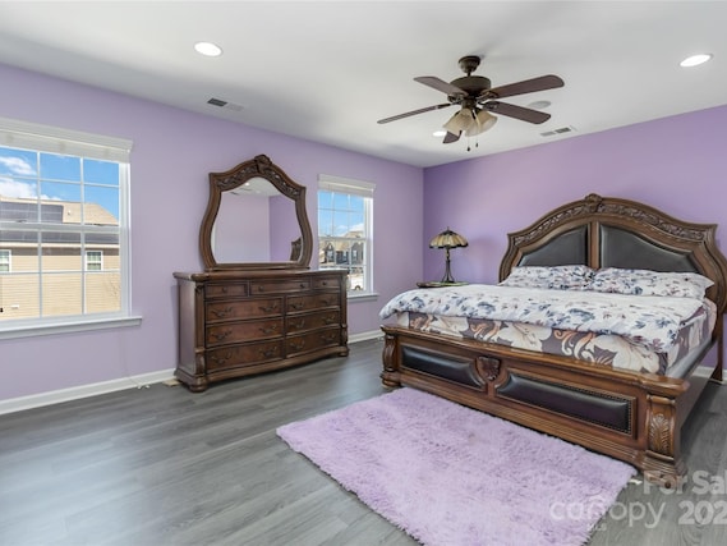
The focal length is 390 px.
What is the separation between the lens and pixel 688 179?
3.77m

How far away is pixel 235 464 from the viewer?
86.6 inches

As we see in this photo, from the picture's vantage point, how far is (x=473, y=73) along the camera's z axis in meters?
2.90

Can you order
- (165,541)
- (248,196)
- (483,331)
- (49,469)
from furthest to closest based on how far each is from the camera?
(248,196)
(483,331)
(49,469)
(165,541)

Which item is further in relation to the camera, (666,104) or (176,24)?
(666,104)

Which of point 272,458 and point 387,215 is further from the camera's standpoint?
point 387,215

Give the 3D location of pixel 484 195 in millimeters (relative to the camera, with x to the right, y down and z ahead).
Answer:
(1663, -1066, 5372)

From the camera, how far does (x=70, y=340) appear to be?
126 inches

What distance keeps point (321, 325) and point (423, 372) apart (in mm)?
1468

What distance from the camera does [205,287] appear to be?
3.45 meters

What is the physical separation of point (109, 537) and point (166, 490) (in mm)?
332

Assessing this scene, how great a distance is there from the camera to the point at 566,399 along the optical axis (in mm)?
2392

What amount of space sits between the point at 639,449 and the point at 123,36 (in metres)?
3.88

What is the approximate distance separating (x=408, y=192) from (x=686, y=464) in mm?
4574

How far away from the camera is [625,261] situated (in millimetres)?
3993

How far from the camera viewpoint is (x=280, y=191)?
442 centimetres

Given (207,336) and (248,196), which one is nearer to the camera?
(207,336)

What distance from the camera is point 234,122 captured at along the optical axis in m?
4.05

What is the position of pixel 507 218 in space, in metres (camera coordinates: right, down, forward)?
(1.89, -0.72, 5.13)

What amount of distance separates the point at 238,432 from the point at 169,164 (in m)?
2.51

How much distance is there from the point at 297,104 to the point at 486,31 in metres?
1.80

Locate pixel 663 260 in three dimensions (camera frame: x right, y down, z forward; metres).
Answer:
(2.89, -0.12, 3.77)

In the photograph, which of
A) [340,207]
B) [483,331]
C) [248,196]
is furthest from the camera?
[340,207]
